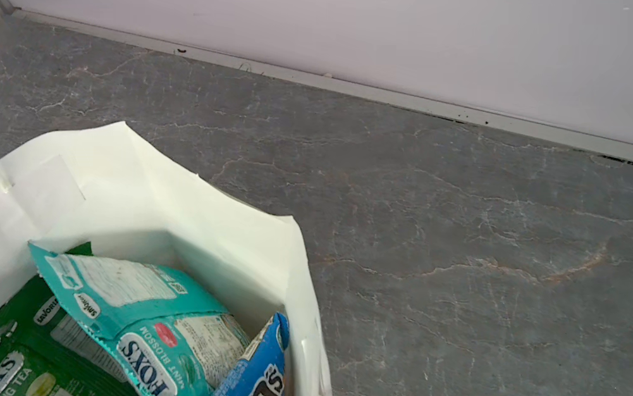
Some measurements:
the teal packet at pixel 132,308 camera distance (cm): 16.4
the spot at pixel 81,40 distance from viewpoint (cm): 61.0
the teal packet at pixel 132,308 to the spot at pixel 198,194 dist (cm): 5.6
